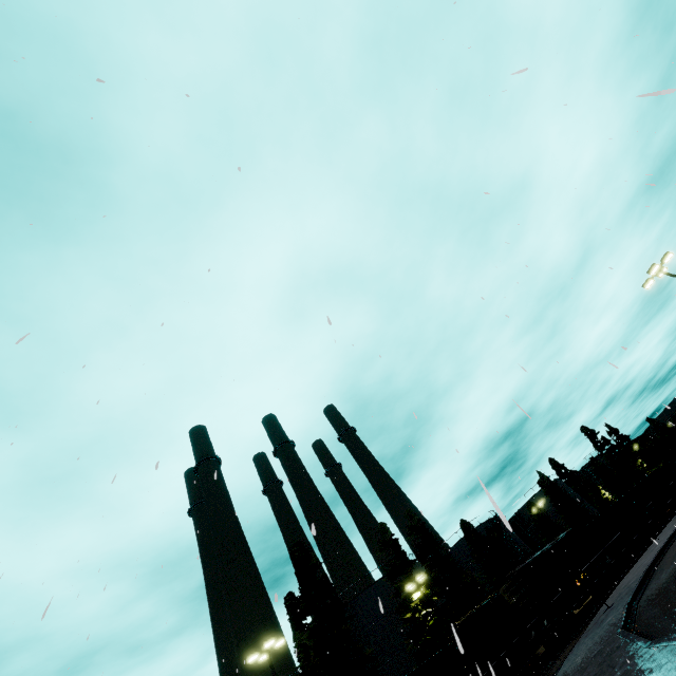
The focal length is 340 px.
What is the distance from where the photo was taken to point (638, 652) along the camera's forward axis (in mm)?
11406

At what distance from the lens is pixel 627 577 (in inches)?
1083

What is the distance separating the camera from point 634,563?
108ft

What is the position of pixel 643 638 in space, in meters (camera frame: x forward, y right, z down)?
(12.02, 10.88, 10.69)

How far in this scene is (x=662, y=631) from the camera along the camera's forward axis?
40.8 feet

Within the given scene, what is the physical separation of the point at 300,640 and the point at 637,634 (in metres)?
30.2

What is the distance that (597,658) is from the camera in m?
15.0

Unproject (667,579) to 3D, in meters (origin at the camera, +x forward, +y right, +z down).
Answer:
(18.64, 18.15, 13.31)

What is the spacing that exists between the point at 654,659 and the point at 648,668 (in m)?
0.35

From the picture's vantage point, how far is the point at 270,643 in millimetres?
21328

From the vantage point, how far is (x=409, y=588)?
33.2m

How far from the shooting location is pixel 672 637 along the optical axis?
32.9ft

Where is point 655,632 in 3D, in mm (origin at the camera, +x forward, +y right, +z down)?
(12992, 12200, 11307)

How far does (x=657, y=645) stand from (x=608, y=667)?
3637 mm

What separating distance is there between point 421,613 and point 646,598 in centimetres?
1929

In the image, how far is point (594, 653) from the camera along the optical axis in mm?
16250
